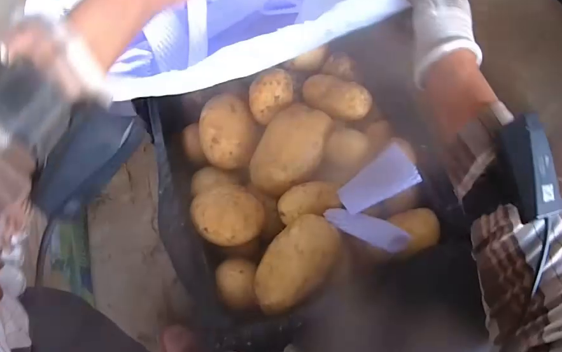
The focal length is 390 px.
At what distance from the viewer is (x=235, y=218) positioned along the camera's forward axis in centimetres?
48.7

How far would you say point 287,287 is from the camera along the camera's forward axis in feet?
1.491

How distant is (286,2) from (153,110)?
249mm

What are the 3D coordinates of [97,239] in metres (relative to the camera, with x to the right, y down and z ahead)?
(-0.416, 0.152, 0.821)

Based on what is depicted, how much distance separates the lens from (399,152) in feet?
1.596

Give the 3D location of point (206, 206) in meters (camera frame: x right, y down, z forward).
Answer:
(-0.097, 0.040, 0.504)

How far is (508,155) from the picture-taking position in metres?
0.238

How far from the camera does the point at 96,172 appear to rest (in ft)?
0.619

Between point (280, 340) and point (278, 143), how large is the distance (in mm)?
260

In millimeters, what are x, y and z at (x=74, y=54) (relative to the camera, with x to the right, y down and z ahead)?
(-110, -64, 182)

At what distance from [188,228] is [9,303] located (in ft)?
1.051

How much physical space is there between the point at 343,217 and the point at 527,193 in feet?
0.887

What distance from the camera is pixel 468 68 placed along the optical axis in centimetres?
28.1

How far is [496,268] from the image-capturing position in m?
0.265

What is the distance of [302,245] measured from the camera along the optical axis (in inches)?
18.04

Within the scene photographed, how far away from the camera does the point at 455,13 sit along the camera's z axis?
0.954ft
